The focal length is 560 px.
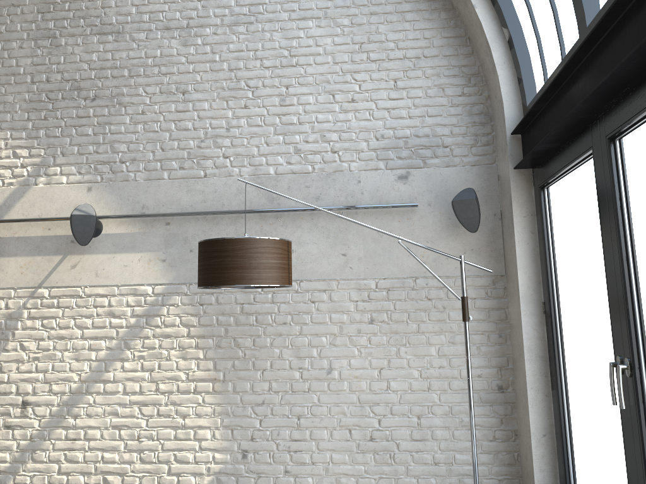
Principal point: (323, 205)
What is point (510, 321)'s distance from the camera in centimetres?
379

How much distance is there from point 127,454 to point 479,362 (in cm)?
254

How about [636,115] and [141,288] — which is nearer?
[636,115]

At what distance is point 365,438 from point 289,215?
1.63 m

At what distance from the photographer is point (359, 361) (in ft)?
12.7

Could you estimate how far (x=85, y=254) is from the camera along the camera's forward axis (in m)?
4.20

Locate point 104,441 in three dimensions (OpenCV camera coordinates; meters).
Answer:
(-1.55, 1.68, 3.96)

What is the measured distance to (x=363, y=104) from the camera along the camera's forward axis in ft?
13.7

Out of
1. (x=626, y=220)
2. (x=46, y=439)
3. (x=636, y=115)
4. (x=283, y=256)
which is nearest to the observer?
(x=636, y=115)

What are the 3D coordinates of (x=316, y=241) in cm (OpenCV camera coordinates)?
(-5, 26, 404)

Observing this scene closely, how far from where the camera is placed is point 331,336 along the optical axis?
3.92m

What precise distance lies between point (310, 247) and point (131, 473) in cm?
202

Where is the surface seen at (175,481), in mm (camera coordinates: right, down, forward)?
(-1020, 1914, 3867)

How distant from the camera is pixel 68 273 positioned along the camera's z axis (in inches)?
165

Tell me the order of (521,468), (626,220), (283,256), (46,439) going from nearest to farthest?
(626,220) → (283,256) → (521,468) → (46,439)

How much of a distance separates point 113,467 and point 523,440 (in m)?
2.80

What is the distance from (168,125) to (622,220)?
321 cm

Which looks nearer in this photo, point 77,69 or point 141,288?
point 141,288

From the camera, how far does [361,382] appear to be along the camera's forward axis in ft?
12.6

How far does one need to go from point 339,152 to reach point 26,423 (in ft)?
9.86

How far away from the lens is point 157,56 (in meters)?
4.42

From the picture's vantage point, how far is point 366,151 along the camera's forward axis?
4.12 m
